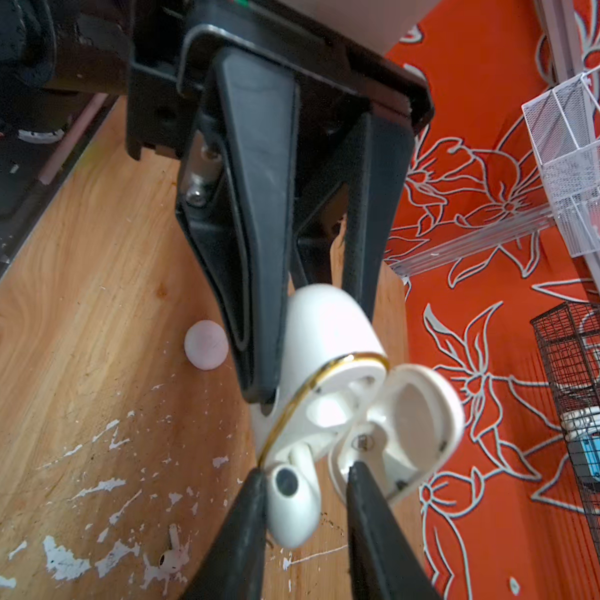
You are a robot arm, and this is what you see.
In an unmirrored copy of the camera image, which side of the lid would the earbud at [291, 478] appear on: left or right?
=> Left.
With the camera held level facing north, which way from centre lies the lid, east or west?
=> East.
